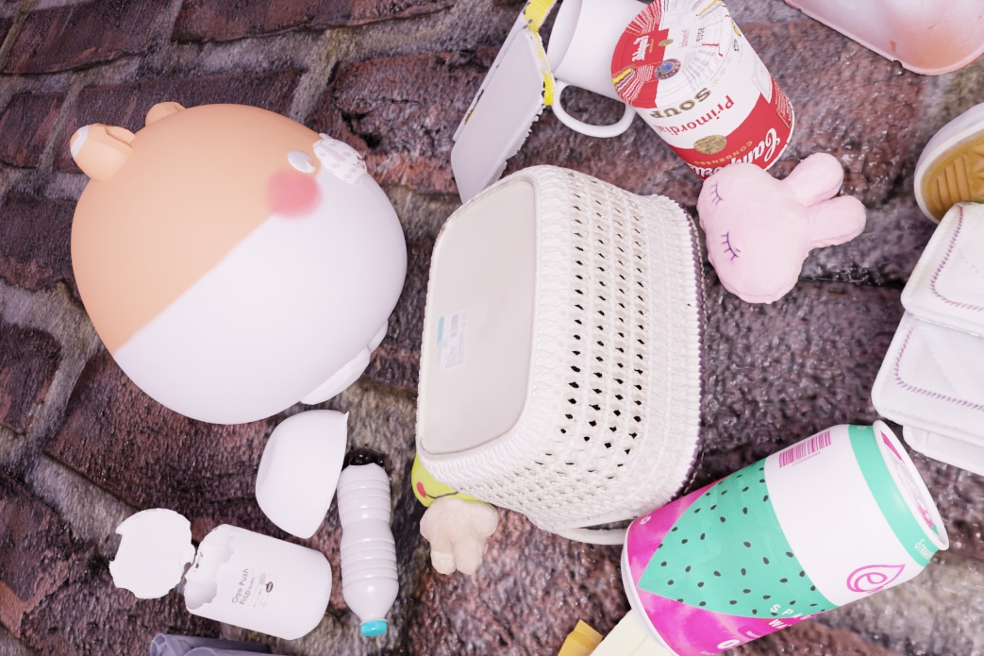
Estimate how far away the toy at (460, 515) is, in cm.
66.9
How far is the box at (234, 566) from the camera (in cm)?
71.2
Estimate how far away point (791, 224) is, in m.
0.554
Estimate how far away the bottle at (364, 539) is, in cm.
70.5
